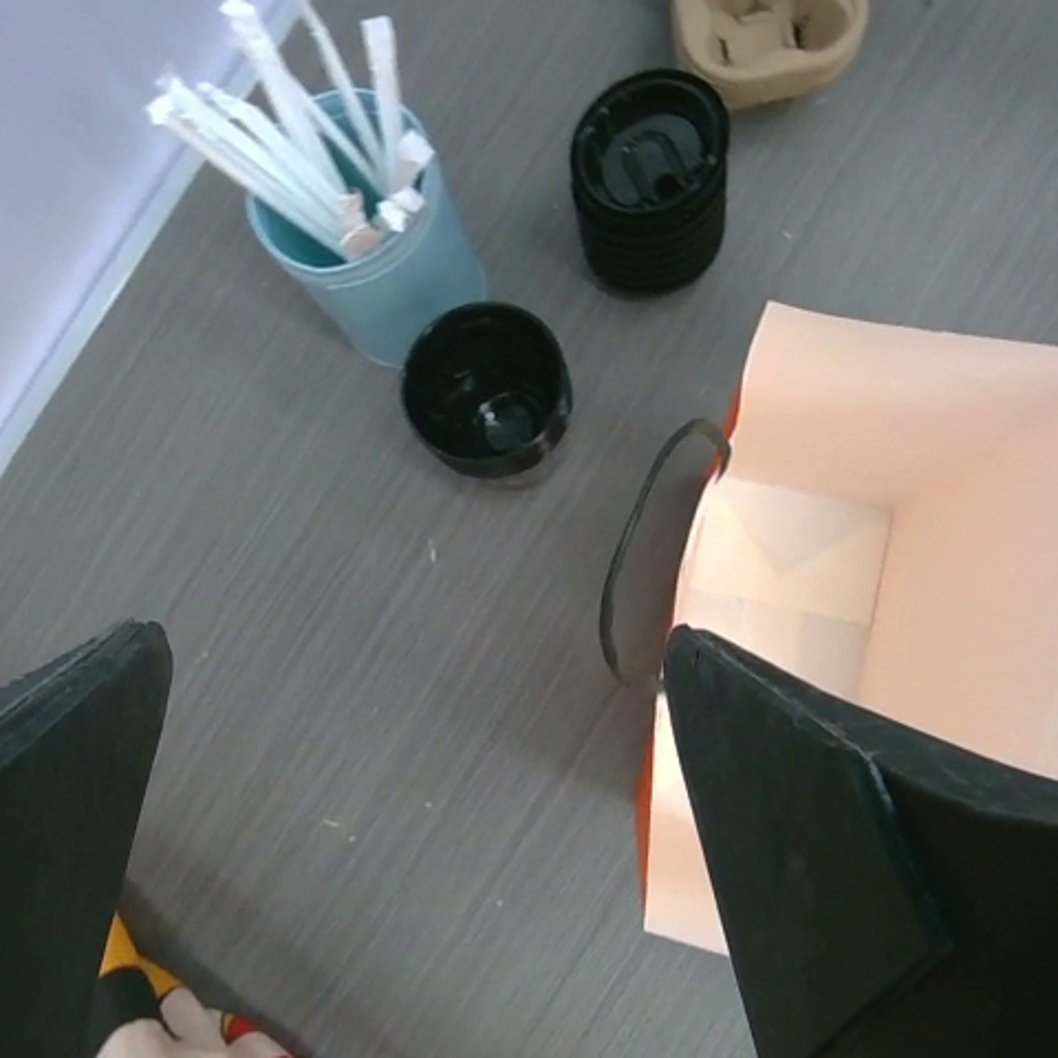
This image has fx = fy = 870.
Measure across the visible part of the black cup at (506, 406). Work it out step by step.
Actual size ≈ 9.3 cm
Endpoints: (428, 327), (549, 449)
Apparent size = √((549 - 428)² + (449 - 327)²) = 172 px
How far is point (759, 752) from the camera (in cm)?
10.9
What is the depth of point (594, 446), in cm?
56.4
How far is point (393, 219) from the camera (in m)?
0.395
